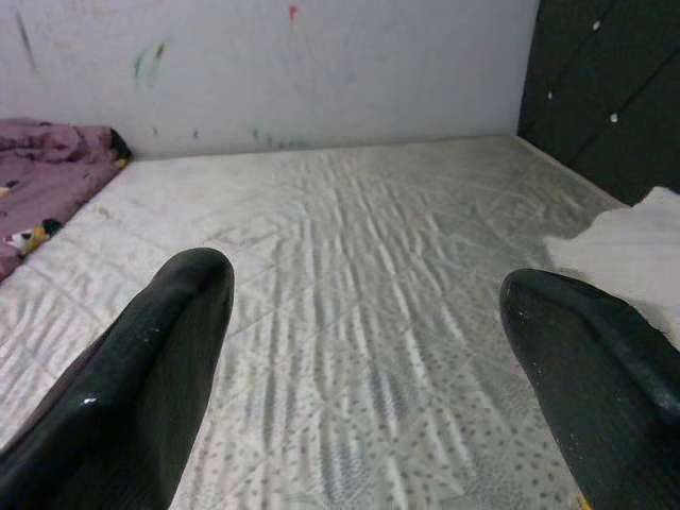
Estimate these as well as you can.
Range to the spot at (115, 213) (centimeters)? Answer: 103.4 centimeters
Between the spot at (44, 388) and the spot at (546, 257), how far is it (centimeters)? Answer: 84.3 centimeters
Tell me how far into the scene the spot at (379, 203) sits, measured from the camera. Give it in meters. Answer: 1.025 meters
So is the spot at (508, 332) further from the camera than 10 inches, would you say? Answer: no
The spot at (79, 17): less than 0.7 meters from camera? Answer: no
